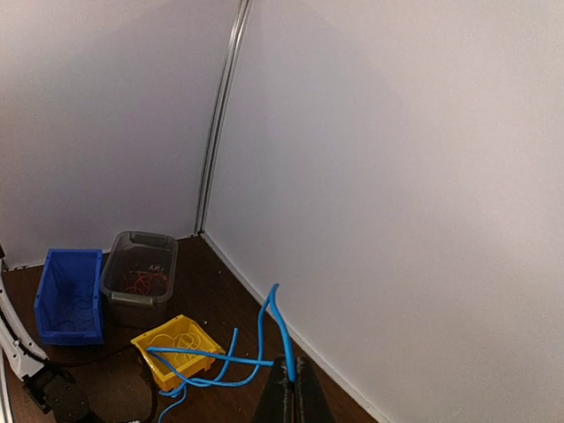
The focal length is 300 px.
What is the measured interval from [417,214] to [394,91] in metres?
0.233

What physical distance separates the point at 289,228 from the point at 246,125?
1.064 feet

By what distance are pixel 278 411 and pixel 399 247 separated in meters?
0.531

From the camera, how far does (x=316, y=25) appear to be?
2.000ft

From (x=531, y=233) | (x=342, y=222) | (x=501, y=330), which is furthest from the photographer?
(x=342, y=222)

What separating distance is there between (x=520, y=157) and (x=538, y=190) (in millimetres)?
58

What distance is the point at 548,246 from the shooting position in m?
0.336

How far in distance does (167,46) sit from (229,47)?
0.652 ft

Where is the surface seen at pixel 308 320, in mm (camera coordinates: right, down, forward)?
(69, 283, 748)

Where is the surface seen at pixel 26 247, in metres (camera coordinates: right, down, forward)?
(-0.782, 0.111, 0.686)

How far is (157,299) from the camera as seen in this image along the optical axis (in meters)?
0.591

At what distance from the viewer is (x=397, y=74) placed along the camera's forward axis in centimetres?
49.4

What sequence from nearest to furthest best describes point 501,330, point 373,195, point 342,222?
point 501,330 → point 373,195 → point 342,222

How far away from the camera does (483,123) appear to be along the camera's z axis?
0.396 meters

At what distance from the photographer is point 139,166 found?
0.844m

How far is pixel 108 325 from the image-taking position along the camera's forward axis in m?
0.619

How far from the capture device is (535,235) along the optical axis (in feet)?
1.159

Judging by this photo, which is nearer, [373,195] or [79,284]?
[373,195]

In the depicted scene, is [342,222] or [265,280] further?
[265,280]

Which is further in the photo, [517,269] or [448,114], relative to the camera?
[448,114]

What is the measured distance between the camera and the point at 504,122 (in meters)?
0.368

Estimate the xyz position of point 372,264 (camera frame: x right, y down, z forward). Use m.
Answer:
(0.185, 0.108, 0.592)

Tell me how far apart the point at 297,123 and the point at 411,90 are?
0.293 meters
